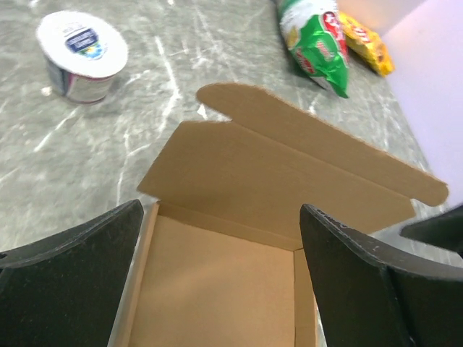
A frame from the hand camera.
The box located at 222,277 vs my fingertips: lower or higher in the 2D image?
The box located at 222,277 is lower in the 2D image.
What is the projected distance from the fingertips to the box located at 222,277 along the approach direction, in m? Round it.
0.03 metres along the approach axis.
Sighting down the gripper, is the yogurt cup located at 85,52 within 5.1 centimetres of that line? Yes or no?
No.
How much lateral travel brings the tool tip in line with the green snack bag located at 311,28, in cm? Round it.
Should be 13 centimetres right.
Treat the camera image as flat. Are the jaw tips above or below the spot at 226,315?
In the camera image, the jaw tips are above the spot at 226,315.
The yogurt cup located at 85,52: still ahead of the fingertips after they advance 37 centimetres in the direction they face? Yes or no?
No.
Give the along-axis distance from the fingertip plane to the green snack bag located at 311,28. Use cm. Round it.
Around 39 centimetres forward.
